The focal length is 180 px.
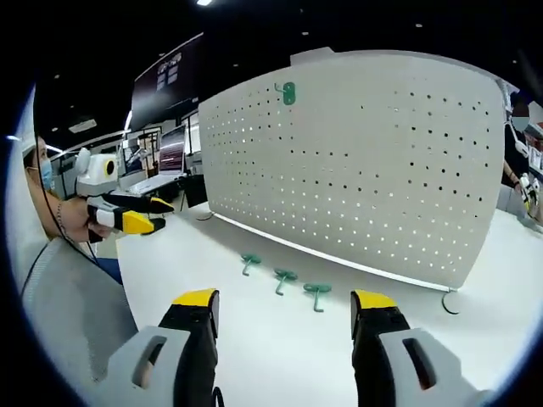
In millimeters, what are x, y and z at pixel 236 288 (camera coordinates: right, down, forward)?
(-78, 138, 279)

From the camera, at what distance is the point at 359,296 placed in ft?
0.282

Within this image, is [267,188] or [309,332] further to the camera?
[267,188]

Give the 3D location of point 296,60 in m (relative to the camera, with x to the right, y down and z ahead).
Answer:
(0.253, -2.519, 2.285)

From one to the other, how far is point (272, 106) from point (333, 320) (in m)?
0.380

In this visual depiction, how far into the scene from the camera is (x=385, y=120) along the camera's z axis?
20.3 centimetres

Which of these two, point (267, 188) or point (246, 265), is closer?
point (246, 265)

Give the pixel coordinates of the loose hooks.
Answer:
(284,276)

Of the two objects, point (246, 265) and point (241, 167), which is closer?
point (246, 265)

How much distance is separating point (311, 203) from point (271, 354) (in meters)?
0.258

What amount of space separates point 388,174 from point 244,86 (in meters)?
0.341

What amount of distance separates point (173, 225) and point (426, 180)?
65.5cm

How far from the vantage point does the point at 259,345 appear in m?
0.180

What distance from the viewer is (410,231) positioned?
230 mm

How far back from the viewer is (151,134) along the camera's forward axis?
141.18 inches

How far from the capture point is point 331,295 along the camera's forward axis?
0.257 m

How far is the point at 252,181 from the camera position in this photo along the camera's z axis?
1.335ft

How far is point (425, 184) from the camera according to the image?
0.195m
